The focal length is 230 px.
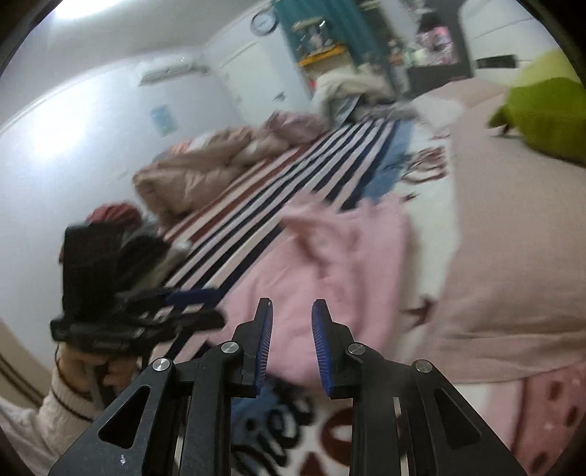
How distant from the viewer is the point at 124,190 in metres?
1.94

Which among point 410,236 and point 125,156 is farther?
point 125,156

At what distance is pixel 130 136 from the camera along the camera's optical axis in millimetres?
1925

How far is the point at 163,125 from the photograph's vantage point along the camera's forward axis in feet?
7.40

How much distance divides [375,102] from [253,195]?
1517 millimetres

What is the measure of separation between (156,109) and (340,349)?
3.26 m

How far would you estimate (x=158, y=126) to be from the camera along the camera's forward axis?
220.6cm

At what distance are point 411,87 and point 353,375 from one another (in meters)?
1.83

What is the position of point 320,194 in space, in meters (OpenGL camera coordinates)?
(0.075, 0.129, -0.521)

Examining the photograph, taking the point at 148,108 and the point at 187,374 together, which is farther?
the point at 148,108

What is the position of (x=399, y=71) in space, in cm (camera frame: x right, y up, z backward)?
(134.0, 213.9, -183.3)

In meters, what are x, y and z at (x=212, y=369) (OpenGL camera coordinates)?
(-0.025, -0.041, -0.065)

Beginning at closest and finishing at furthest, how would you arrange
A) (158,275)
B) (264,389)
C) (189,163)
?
(264,389)
(158,275)
(189,163)

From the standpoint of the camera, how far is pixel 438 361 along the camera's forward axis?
12.4 centimetres

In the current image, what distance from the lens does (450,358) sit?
116mm

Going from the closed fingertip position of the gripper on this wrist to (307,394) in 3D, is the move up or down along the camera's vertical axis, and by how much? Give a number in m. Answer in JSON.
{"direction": "down", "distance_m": 0.095}

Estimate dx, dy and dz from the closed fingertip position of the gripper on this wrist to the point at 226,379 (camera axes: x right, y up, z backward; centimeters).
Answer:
(-2.2, -0.7, 6.6)

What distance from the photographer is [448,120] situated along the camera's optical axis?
1.631ft

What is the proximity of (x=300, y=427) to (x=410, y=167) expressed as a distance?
1.727 feet

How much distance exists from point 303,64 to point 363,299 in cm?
305.6

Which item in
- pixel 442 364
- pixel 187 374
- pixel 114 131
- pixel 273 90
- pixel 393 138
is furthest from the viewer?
pixel 273 90

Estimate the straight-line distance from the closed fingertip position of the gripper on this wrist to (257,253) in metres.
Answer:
0.29

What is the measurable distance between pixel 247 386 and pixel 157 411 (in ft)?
0.10

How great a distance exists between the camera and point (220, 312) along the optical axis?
0.17 m

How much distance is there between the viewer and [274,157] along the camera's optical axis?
110.8 cm

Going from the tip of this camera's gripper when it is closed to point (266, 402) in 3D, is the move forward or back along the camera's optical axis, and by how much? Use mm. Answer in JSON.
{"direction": "forward", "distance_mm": 48}

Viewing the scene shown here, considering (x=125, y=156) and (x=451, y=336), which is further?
(x=125, y=156)
